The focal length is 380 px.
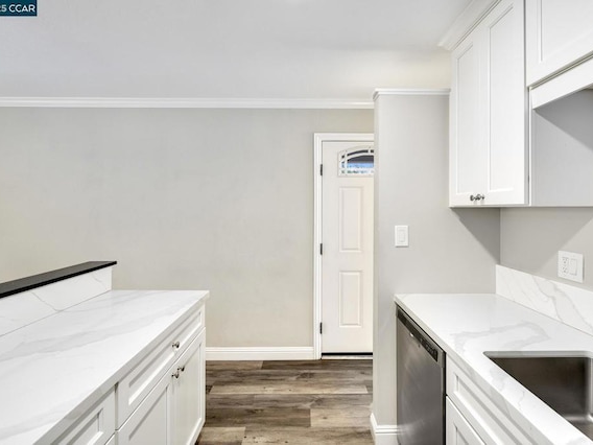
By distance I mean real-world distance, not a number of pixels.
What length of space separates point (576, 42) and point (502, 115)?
1.51 ft

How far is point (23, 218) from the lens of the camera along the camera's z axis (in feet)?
11.8

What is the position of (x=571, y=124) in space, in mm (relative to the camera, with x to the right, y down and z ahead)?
(1067, -379, 1429)

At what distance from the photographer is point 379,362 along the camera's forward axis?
2.26m

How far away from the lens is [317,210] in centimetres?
352

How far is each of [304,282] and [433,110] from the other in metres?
1.99

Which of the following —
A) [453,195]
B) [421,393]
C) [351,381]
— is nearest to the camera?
[421,393]

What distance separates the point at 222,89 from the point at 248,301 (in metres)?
1.92

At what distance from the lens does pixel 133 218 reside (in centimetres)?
356

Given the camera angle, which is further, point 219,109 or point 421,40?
point 219,109

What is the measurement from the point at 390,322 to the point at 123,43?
2363mm

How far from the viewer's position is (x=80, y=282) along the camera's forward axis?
201 cm

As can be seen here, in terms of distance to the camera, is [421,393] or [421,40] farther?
[421,40]

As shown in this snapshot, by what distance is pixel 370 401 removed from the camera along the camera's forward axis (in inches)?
109

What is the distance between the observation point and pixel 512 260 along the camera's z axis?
204 cm

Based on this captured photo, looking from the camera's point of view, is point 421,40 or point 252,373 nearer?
point 421,40

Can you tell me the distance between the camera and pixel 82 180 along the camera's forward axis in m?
3.57

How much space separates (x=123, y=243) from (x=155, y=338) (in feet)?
7.70

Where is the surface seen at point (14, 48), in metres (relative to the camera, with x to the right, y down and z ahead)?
(-1.81, -1.12, 2.46)

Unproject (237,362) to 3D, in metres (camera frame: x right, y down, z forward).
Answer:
(-0.55, 1.31, 3.53)

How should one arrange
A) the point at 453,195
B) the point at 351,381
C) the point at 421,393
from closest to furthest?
the point at 421,393 < the point at 453,195 < the point at 351,381

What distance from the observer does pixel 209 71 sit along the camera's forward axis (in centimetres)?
281

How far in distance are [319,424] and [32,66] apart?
127 inches
